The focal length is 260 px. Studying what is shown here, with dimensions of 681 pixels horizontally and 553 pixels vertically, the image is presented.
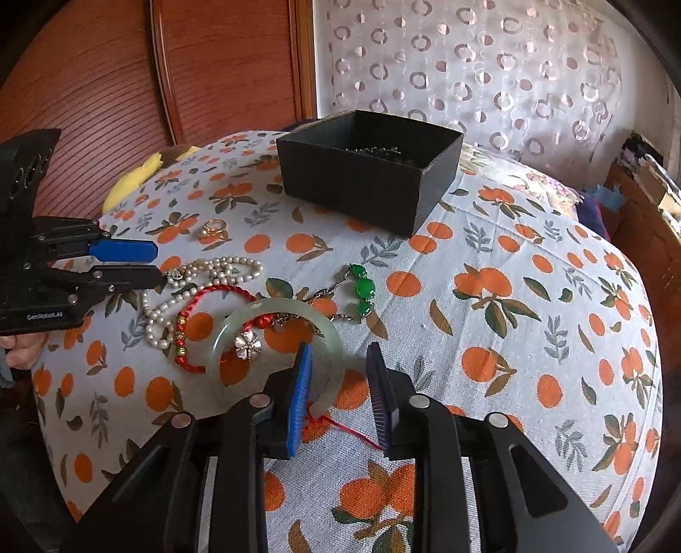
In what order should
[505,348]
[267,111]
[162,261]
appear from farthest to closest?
[267,111]
[162,261]
[505,348]

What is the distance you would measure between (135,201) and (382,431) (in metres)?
0.39

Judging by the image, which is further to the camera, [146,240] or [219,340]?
[146,240]

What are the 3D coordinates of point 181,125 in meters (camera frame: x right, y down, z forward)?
(-0.542, -0.556, 0.652)

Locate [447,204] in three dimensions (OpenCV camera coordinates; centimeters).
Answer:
(9.8, -7.5, 21.5)

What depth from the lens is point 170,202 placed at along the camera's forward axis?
0.808ft

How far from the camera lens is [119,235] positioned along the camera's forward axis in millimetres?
216

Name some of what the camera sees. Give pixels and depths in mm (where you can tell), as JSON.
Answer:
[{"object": "black open box", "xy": [370, 166], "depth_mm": 157}, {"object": "red cord bracelet", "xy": [191, 327]}, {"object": "pale jade bangle", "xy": [276, 353]}, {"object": "green bead bracelet", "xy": [361, 289]}, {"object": "gold ring", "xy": [214, 228]}, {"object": "wooden headboard", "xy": [170, 72]}]

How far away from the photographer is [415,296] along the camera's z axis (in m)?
0.15

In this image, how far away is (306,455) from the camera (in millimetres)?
98

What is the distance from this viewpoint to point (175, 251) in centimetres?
18.9

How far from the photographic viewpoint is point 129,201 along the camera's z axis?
0.27 m

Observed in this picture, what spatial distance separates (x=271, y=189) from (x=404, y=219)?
0.14 meters

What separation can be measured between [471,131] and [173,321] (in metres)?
2.10

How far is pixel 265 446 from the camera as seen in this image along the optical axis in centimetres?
6.3

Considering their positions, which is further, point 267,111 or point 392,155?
point 267,111

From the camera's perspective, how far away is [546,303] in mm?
143

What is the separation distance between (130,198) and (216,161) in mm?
142
